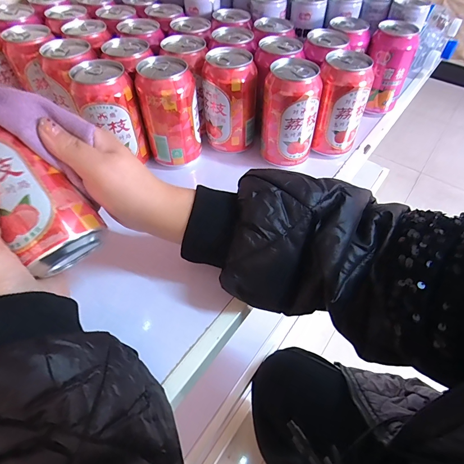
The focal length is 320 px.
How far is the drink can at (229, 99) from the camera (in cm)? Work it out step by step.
Opposite edges: (229, 46), (229, 152)
Actual size ≈ 13.3 cm
Size in the image = 152 - 46 = 106 px
Depth = focal length × actual size / size in the image = 320 × 13.3 / 106 = 40.2 cm
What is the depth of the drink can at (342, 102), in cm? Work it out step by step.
Opposite edges: (350, 49), (337, 155)
Actual size ≈ 13.4 cm
Size in the image = √((350 - 337)² + (155 - 49)²) = 107 px
Depth = focal length × actual size / size in the image = 320 × 13.4 / 107 = 40.1 cm
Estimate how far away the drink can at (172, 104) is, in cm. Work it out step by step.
Opposite edges: (156, 56), (184, 165)
Actual size ≈ 13.4 cm
Size in the image = √((184 - 156)² + (165 - 56)²) = 113 px
Depth = focal length × actual size / size in the image = 320 × 13.4 / 113 = 37.9 cm
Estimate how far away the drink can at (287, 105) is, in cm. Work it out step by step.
Opposite edges: (297, 58), (282, 166)
Actual size ≈ 13.2 cm
Size in the image = √((297 - 282)² + (166 - 58)²) = 109 px
Depth = focal length × actual size / size in the image = 320 × 13.2 / 109 = 38.8 cm
